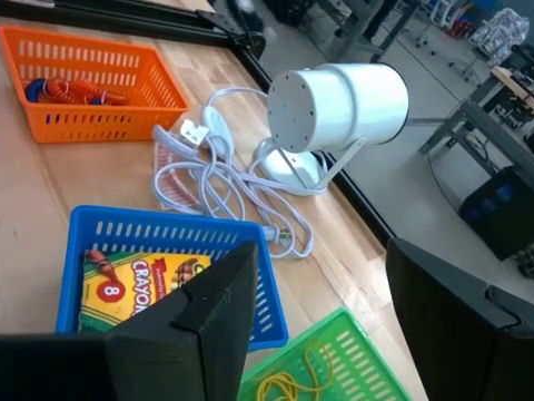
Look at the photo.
For the white cylinder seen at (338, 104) to end up at the blue basket seen at (109, 228), does it shift right or left? Left.
The green basket seen at (363, 377) stays put; if you carried the blue basket seen at (109, 228) there, would you move it right or left across the image? Right.
Horizontal centring check: should the orange basket seen at (45, 55) move left or right, with the camera held still? Right.
Considering only width, is the orange basket seen at (45, 55) too wide to pass between fingers opened to 0.29 metres? No.
quick one: in the image, would the blue basket seen at (109, 228) go down or up to get to the orange basket seen at (45, 55)? Up.
For the orange basket seen at (45, 55) to reach the green basket seen at (363, 377), which vertical direction in the image does it need to move? Down.
